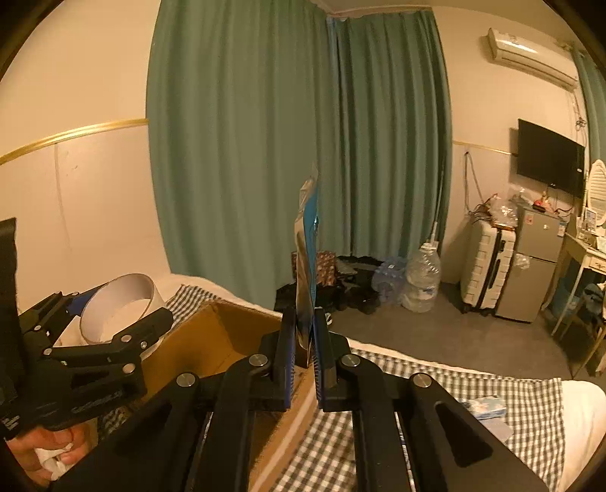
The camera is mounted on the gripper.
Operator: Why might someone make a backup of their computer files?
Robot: A backup lets them recover the files if the originals are lost or damaged.
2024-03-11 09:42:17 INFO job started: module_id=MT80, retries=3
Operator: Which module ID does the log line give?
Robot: MT80
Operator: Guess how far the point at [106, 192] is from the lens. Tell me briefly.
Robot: Depth: 468 millimeters.
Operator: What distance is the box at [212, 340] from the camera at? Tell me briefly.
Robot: It's roughly 386 millimeters from the lens.
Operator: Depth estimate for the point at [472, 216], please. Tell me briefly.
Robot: It's about 1354 millimeters away.
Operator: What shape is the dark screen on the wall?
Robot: It is a flat rectangle.
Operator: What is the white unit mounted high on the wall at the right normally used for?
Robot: It is used to cool or heat the air in the room.
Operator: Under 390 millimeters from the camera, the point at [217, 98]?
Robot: no
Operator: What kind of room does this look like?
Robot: A bedroom
